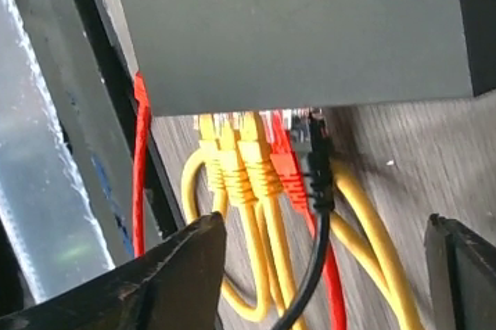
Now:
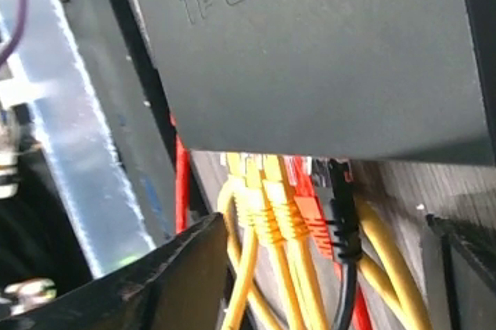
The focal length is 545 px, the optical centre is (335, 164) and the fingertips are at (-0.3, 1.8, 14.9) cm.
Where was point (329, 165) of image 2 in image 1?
[308, 120]
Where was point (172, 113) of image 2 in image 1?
[144, 80]
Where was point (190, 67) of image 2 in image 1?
[168, 31]
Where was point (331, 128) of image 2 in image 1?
[318, 79]
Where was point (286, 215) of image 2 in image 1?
[259, 174]
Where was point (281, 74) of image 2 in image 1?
[269, 32]
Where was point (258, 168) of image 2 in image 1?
[233, 129]
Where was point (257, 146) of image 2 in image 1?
[235, 103]
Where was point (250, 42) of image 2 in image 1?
[237, 3]
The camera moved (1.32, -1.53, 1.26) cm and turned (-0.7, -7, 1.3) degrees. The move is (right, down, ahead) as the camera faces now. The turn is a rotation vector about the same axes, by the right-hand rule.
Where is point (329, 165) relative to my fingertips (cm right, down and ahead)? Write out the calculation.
Match in image 1: (308, 120)
Lens distortion: small
With the camera's turn undone = (308, 120) rotated by (0.7, 7, -1.3) degrees = (374, 113)
Shift in y = 113 - 165 = -52 px
Pixels from centre = 113 - 164 = -51 px
Depth = (focal length × move down - pixels from centre × move ahead) / shift = (545 × (-1.53) - (-51) × 1.26) / (-52) = (-833.85 - (-64.26)) / (-52) = -769.59 / (-52) = 14.8 cm
Right of the camera = (x - centre x) × depth / focal length = (329 - 335) × 14.8 / 545 = -0.2 cm
Down from the camera = (y - centre y) × depth / focal length = (165 - 164) × 14.8 / 545 = 0.0 cm
From the fingertips = (right, down, depth) - fingertips = (-0.2, 0.0, 14.8) - (-0.3, 1.8, 14.9) = (0.1, -1.8, -0.1) cm
Between the fingers? maybe
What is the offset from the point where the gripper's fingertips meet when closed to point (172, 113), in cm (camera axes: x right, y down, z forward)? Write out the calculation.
Match in image 1: (144, 80)
Lens distortion: small
With the camera's turn undone = (144, 80) rotated by (0.7, 7, -1.3) degrees = (214, 80)
Shift in x = 214 - 172 = 42 px
Pixels from centre = 214 - 335 = -121 px
Depth = (focal length × move right - pixels from centre × move ahead) / shift = (545 × 1.32 - (-121) × 1.26) / 42 = (719.4 - (-152.46)) / 42 = 871.86 / 42 = 20.8 cm
Right of the camera = (x - centre x) × depth / focal length = (172 - 335) × 20.8 / 545 = -6.2 cm
Down from the camera = (y - centre y) × depth / focal length = (113 - 164) × 20.8 / 545 = -1.9 cm
From the fingertips = (right, down, depth) - fingertips = (-6.2, -1.9, 20.8) - (-0.3, 1.8, 14.9) = (-5.9, -3.7, 5.9) cm
Between the fingers? no
